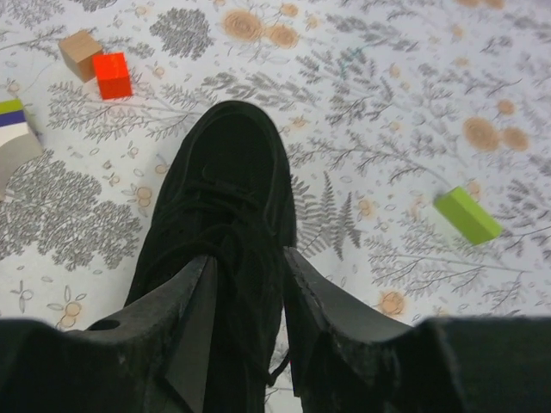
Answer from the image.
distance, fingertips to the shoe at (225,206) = 7 cm
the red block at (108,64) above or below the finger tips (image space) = above
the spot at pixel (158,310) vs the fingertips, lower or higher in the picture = lower
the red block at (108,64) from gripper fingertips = 23 cm
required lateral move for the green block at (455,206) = right
